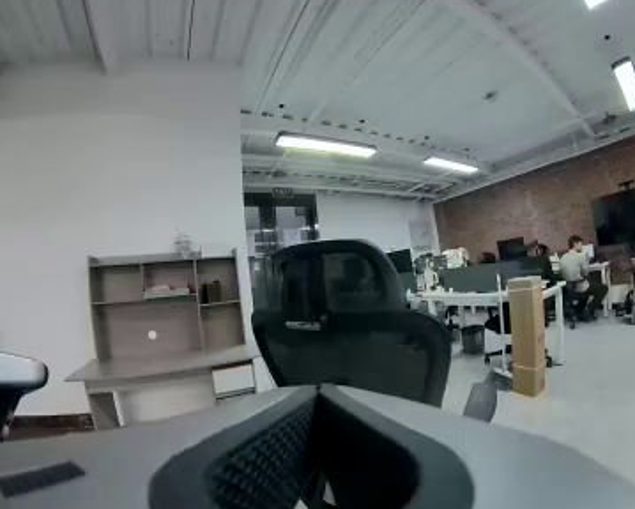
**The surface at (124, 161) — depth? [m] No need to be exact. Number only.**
1.49

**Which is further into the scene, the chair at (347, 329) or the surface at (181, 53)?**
surface at (181, 53)

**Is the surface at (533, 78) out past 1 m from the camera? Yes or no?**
yes

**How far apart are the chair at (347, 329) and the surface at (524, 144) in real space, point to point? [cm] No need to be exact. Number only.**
505

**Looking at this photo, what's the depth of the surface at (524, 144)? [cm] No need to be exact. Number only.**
365

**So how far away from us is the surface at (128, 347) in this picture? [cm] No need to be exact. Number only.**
138

